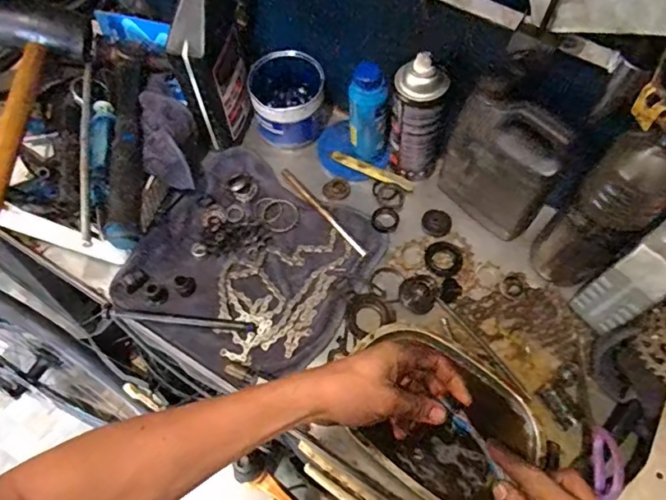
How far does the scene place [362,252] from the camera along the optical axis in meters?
0.66

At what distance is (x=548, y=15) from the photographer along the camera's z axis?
0.47 meters

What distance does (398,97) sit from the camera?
600 mm

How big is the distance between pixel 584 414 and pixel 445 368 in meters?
0.20

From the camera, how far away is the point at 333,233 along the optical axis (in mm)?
675

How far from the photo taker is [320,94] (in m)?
0.67

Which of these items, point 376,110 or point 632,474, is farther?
point 376,110

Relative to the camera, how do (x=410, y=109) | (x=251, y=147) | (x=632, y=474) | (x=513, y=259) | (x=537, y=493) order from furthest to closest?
(x=251, y=147) → (x=513, y=259) → (x=410, y=109) → (x=632, y=474) → (x=537, y=493)

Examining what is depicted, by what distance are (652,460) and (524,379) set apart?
13.9 cm

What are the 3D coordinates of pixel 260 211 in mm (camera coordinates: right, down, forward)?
(-98, -51, 693)

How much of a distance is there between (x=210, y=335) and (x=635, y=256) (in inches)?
18.21

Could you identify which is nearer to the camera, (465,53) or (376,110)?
(465,53)

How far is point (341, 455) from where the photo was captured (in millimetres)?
540

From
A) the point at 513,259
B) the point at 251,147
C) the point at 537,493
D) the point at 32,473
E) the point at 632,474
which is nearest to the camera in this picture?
the point at 32,473

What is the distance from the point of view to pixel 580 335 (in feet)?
2.03

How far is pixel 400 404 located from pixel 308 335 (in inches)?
7.00

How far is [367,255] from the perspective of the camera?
25.84 inches

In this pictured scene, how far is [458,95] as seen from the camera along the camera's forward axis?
574 mm

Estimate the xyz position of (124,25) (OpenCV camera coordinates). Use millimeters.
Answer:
(-294, -316, 730)

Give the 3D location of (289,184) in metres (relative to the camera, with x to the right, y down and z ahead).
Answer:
(-0.059, -0.090, 0.711)

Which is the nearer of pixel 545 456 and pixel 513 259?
pixel 545 456

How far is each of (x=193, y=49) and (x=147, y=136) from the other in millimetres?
120

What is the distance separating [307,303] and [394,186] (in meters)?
0.20
